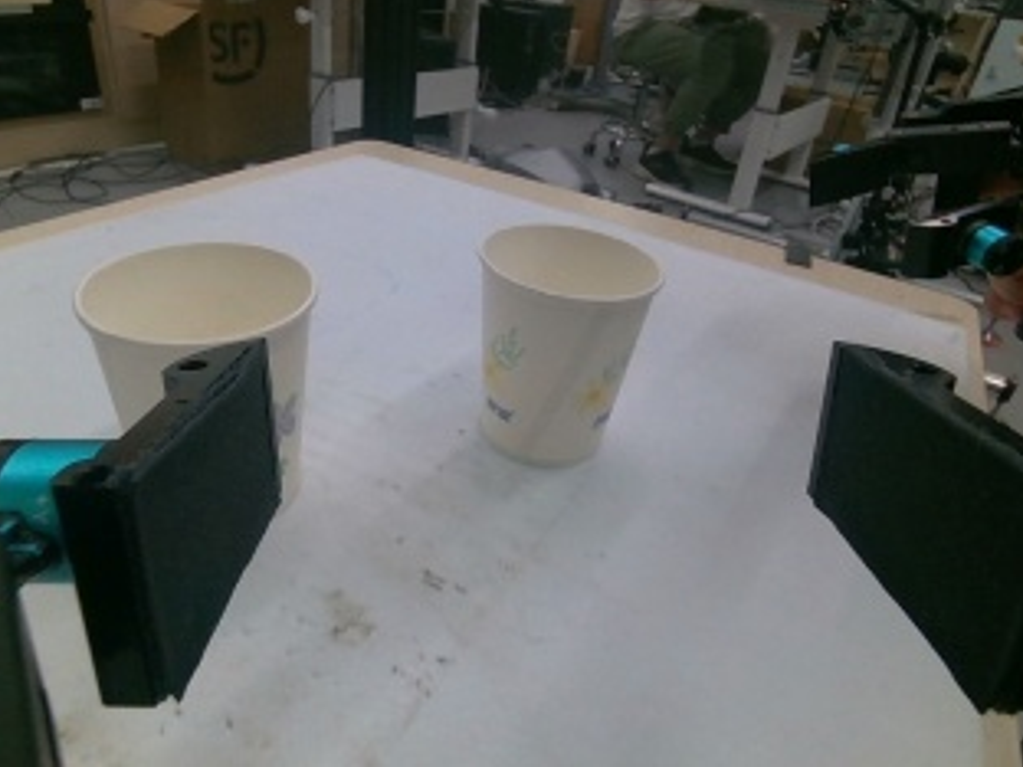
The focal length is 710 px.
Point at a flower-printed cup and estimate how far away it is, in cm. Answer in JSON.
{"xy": [568, 339], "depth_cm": 25.3}
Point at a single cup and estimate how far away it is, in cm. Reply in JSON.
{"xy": [195, 299], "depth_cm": 25.0}
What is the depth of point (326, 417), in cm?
30.5
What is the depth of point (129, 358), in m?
0.195
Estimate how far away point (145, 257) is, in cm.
23.7
